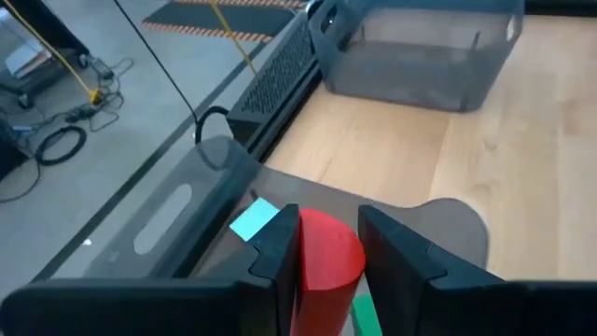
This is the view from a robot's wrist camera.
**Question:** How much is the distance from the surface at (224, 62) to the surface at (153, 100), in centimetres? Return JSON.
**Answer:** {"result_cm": 52.7}

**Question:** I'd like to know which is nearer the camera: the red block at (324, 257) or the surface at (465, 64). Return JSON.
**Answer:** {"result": "red block at (324, 257)"}

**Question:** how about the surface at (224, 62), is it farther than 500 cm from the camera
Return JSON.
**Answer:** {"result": false}

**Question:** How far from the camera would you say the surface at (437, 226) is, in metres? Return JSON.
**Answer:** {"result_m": 0.178}

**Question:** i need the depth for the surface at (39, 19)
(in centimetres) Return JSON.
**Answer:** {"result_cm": 202.9}

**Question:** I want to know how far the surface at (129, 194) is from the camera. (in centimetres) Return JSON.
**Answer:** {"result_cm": 143.7}

